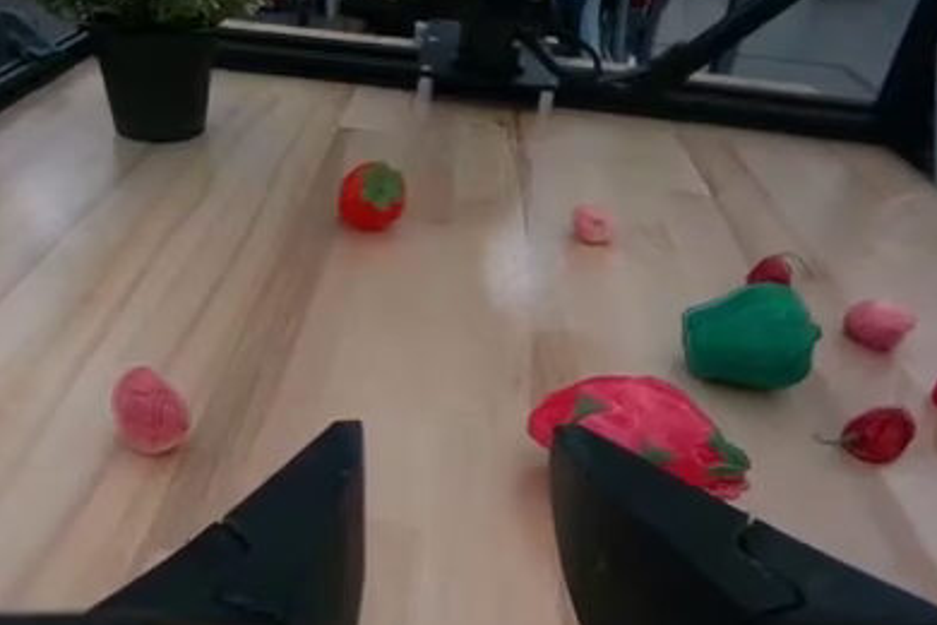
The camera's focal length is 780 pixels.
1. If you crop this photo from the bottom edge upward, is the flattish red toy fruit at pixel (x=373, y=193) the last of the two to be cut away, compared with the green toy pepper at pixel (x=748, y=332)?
Yes.
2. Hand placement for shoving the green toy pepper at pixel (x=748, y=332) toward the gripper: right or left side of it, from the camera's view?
Right.
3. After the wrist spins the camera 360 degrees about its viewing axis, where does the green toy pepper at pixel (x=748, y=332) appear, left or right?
Right.
